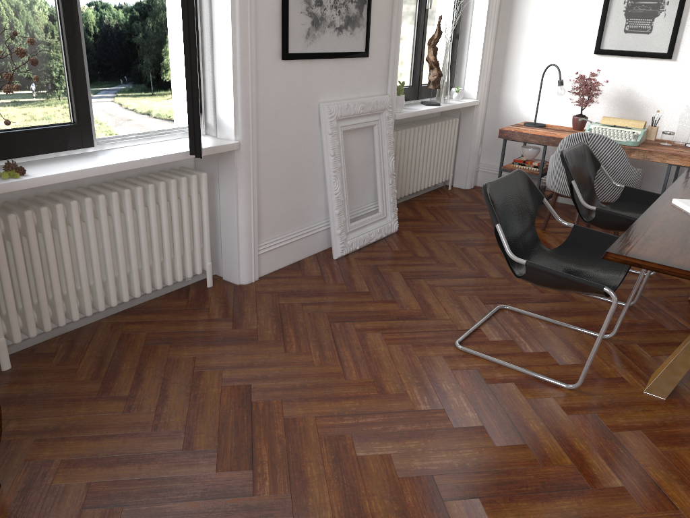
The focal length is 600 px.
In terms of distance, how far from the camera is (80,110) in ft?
9.50

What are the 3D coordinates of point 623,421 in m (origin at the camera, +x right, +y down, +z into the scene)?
(1.22, 0.66, 2.62)

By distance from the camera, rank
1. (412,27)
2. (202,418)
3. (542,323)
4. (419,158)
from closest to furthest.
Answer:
(202,418), (542,323), (412,27), (419,158)

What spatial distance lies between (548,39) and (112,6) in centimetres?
434

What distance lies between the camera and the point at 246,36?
128 inches

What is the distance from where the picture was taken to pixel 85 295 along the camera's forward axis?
3.03 meters

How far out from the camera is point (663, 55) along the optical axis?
5.04 m

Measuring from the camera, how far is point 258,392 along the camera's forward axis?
270 cm

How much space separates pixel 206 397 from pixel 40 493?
75 centimetres

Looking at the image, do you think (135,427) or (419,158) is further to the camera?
(419,158)

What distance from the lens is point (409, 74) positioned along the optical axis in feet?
17.3

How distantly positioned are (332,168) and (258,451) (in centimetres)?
223

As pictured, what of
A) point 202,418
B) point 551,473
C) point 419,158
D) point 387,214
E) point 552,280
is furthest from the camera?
point 419,158

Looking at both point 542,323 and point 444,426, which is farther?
point 542,323

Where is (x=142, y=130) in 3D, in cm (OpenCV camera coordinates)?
(-229, -160, 677)

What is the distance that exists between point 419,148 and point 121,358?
11.3 ft

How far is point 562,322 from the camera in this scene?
11.5ft

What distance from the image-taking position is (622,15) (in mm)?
5147

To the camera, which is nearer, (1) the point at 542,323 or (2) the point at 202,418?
(2) the point at 202,418

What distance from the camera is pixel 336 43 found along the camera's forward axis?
3893 mm

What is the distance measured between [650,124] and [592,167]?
1.59 m

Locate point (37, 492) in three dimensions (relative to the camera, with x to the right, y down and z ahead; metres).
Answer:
(-1.08, 0.77, 2.09)

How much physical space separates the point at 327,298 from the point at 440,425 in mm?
1316
